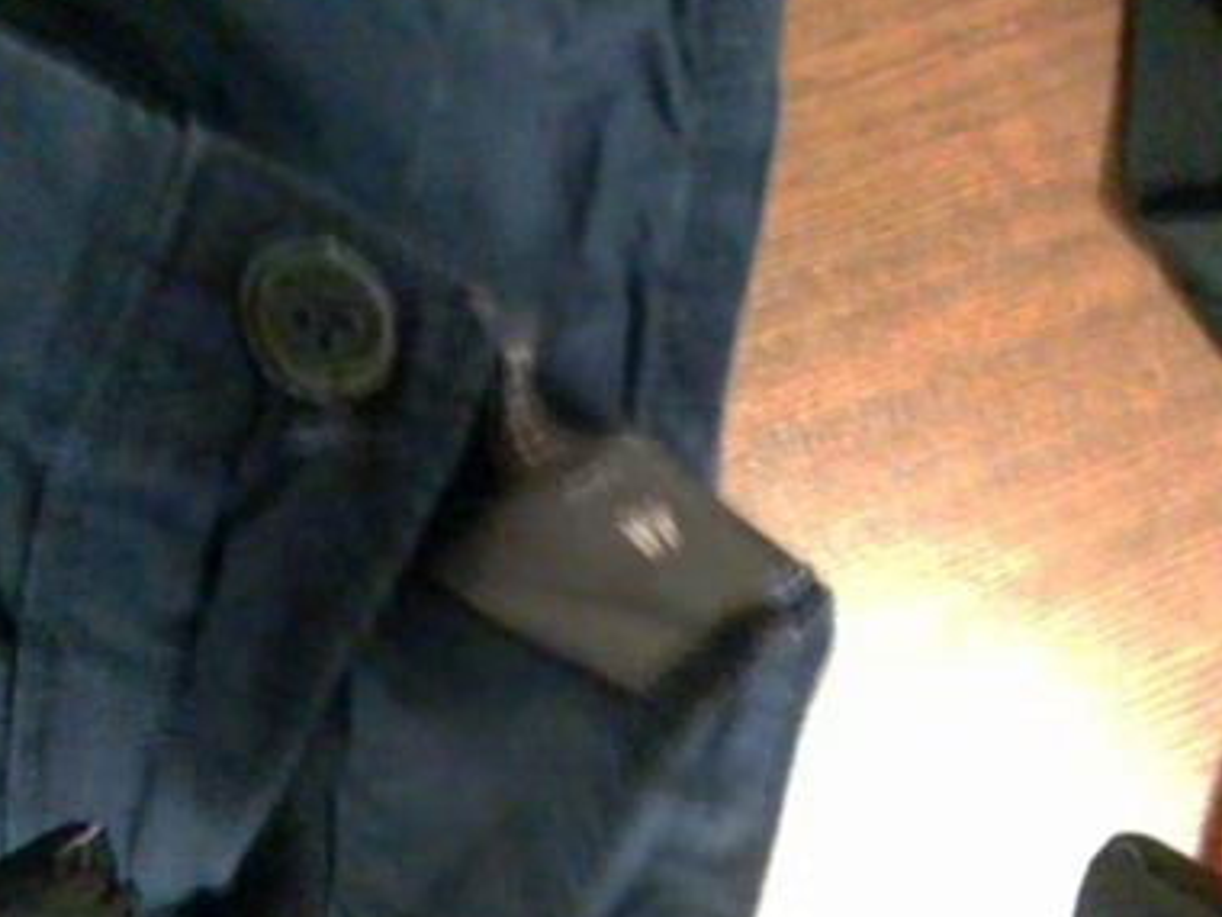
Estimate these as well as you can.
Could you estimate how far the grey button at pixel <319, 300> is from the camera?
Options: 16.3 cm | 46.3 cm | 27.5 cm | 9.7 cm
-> 16.3 cm
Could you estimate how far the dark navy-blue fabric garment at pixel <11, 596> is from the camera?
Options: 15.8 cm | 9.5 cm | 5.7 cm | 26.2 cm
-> 15.8 cm
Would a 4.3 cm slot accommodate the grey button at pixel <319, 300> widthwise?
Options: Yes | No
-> Yes
